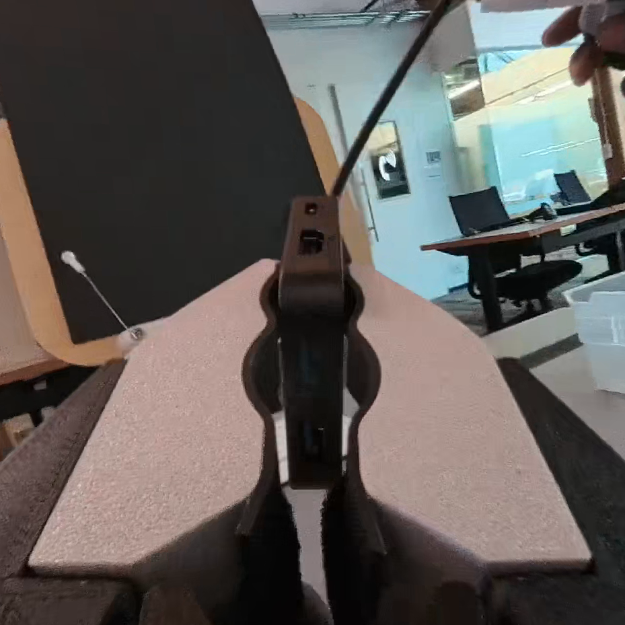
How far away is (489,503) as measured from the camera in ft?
0.228

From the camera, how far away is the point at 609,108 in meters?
4.373

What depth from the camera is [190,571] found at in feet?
0.216

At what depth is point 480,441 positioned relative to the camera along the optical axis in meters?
0.078

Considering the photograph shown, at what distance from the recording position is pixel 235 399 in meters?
0.086

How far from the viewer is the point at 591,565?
0.206 feet

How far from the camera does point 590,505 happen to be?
0.227 feet

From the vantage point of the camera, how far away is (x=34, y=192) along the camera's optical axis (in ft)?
1.535

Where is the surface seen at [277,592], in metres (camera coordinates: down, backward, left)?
(0.132, -0.255, 0.017)

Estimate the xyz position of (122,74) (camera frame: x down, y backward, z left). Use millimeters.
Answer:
(-233, -531, 187)

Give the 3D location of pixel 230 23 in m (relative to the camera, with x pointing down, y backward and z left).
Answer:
(-0.321, -0.601, 0.092)

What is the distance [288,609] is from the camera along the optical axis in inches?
11.04
